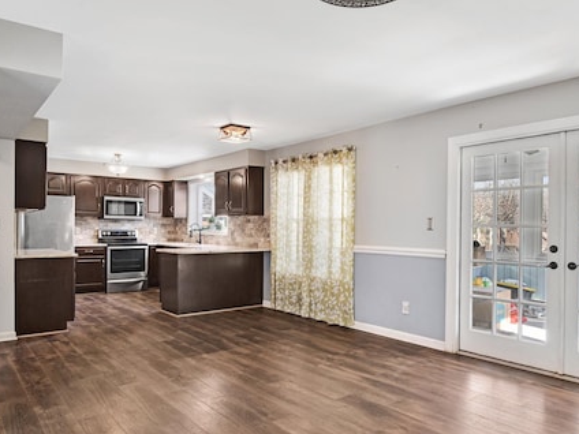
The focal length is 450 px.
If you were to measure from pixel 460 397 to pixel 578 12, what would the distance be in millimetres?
2497

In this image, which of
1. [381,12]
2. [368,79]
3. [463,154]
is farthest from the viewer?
[463,154]

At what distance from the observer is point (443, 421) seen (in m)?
2.74

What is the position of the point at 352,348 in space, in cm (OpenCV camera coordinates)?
(63, 131, 443)

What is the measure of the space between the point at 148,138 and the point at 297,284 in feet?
9.29

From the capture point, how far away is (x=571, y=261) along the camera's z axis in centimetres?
355

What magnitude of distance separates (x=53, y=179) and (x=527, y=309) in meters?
7.50

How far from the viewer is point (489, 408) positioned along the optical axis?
116 inches

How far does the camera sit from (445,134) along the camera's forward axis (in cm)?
441

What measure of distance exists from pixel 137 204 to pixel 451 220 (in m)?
6.27

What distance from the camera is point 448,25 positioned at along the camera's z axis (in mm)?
2629

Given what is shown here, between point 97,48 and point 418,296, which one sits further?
point 418,296

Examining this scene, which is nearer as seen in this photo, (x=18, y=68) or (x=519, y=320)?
(x=18, y=68)

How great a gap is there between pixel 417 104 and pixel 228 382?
9.94 feet

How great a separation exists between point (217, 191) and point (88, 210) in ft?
8.60

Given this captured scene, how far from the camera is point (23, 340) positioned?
4627mm

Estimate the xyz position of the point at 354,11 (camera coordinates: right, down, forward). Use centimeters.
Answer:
(36, -113, 250)

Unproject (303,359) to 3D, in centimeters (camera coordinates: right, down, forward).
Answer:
(13, 129, 404)

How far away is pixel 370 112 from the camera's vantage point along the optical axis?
4.66 metres

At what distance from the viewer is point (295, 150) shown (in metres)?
6.32

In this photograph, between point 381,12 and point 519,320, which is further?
point 519,320

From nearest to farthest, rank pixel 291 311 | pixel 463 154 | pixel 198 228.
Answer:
1. pixel 463 154
2. pixel 291 311
3. pixel 198 228

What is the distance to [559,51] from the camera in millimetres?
2970
